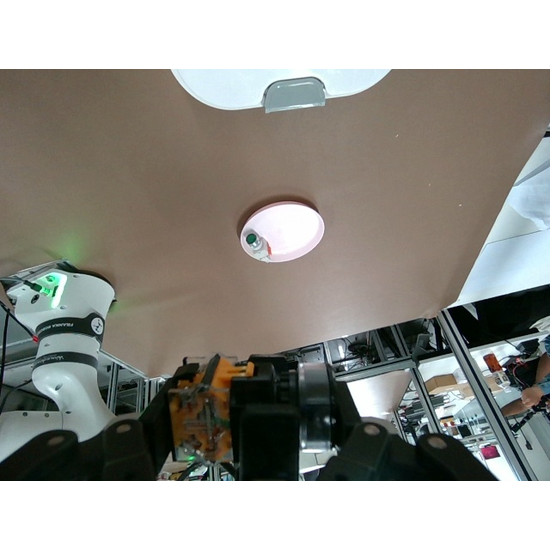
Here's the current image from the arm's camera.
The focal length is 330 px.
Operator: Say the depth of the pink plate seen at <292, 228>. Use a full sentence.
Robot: In camera coordinates, the pink plate seen at <292, 228> has a depth of 719 millimeters.
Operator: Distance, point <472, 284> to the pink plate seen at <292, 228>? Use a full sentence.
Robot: Point <472, 284> and the pink plate seen at <292, 228> are 754 millimeters apart.
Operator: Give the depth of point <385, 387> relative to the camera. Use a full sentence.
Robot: Point <385, 387> is at a depth of 2075 millimeters.
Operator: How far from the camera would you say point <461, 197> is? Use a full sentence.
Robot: Seen from the camera, point <461, 197> lies at a depth of 740 millimeters.
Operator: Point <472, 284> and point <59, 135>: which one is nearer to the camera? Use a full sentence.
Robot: Comparing point <472, 284> with point <59, 135>, the nearer to the camera is point <59, 135>.
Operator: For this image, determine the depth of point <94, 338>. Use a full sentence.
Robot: Point <94, 338> lies at roughly 695 millimeters from the camera.
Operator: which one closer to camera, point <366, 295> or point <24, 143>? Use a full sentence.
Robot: Between point <366, 295> and point <24, 143>, the one more in the foreground is point <24, 143>.
